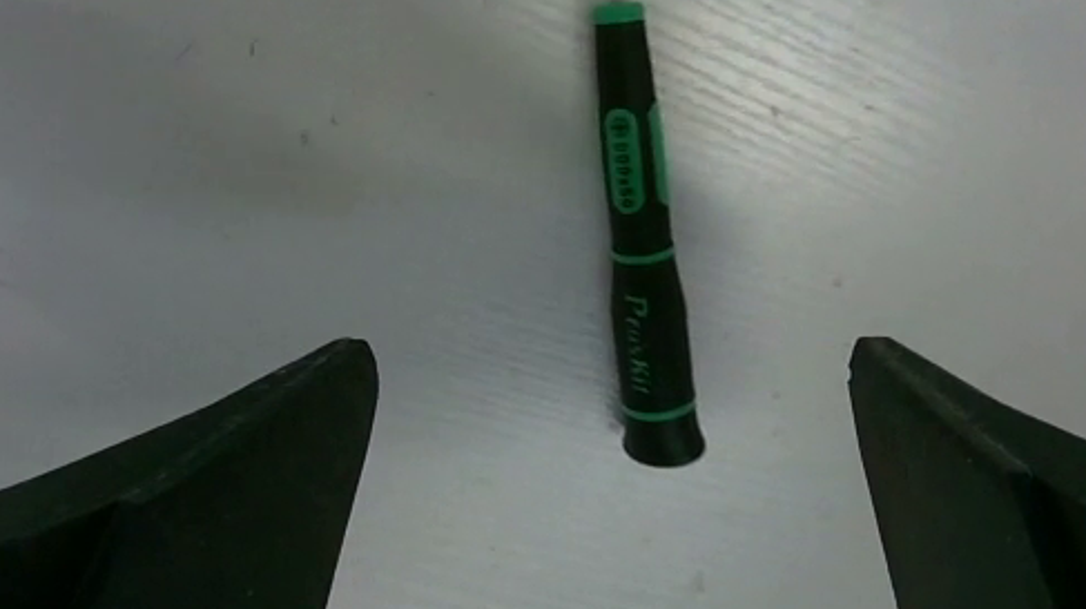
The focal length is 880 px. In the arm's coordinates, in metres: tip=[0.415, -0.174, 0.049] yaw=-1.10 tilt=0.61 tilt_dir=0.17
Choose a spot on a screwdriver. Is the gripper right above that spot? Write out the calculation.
Screwdriver: pixel (650, 308)
Going straight down, the gripper lands at: (581, 286)
Error right in the image ≈ 0.012 m
Error up in the image ≈ -0.003 m
Image right, in the arm's axes = (cos(yaw), sin(yaw)) = (cos(-1.10), sin(-1.10)) = (0.454, -0.891)
Image up, in the arm's axes = (-sin(yaw), cos(yaw)) = (0.891, 0.454)
Move = error right × image right + error up × image up = 0.012 × (0.454, -0.891) + (-0.003) × (0.891, 0.454) = (0.003, -0.012) m
New position = tip + move = (0.415, -0.174) + (0.003, -0.012) = (0.418, -0.186) m
Length of the move = √(0.003² + (-0.012)²) = 0.012 m
Lined up (within 0.02 m)? 0.012 < 0.02, so yes
